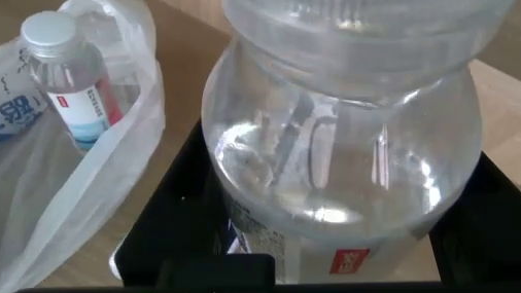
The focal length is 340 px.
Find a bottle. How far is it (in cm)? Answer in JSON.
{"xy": [66, 61], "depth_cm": 28.2}
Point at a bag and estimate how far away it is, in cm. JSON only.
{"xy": [43, 192], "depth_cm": 36.7}
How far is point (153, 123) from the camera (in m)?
0.409
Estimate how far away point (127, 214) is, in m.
0.373
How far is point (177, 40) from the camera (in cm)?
49.7
